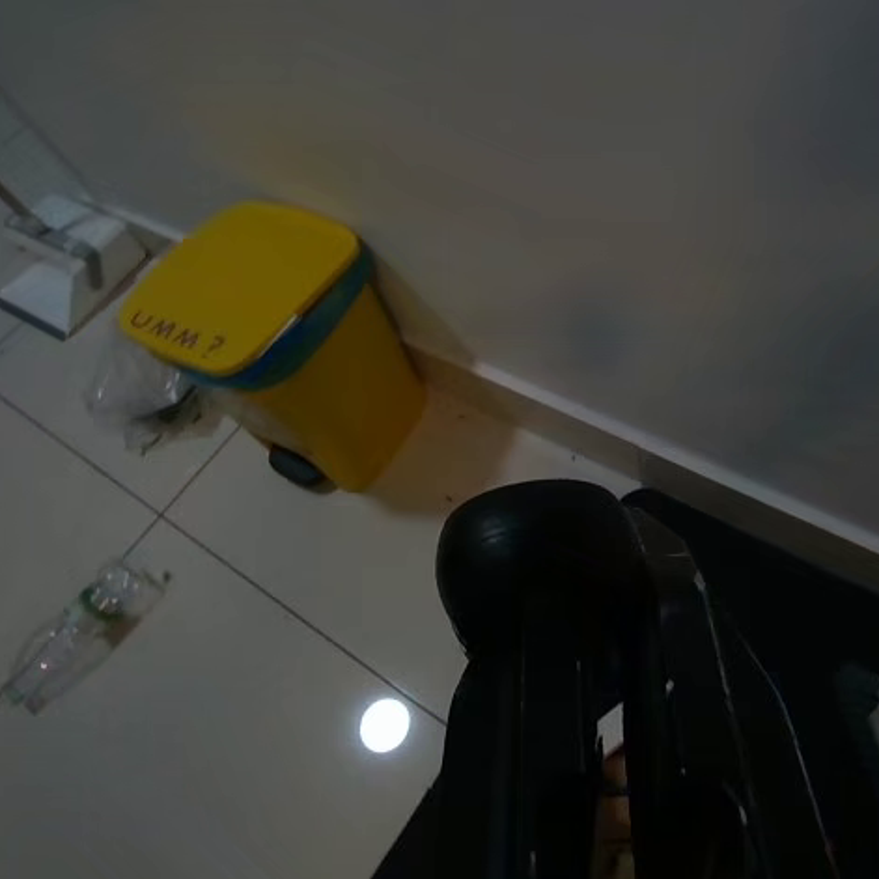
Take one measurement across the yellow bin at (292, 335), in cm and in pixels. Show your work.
True span ≈ 19.2 cm
Opposite edges: (243, 399), (363, 246)
Span in pixels = √((363 - 243)² + (399 - 246)²) = 194 px
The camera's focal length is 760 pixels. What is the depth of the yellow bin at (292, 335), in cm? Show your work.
Distance = focal length × true span / span in pixels = 760 × 19.2 / 194 = 75.2 cm
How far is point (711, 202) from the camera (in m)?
0.438
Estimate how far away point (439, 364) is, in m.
0.887
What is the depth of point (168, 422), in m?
1.008
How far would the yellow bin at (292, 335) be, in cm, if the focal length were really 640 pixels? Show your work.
Distance = focal length × true span / span in pixels = 640 × 19.2 / 194 = 63.3 cm
